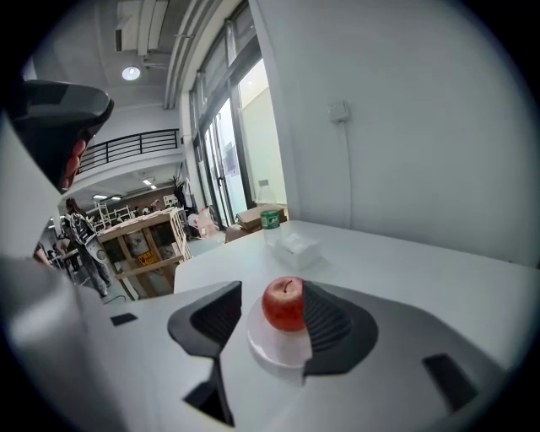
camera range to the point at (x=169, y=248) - 28.8 in.
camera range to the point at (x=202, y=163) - 118.0 in.
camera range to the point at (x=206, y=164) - 102.1 in.
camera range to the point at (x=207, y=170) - 103.2 in.
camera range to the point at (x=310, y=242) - 11.9 in.
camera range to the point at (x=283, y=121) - 23.9 in.
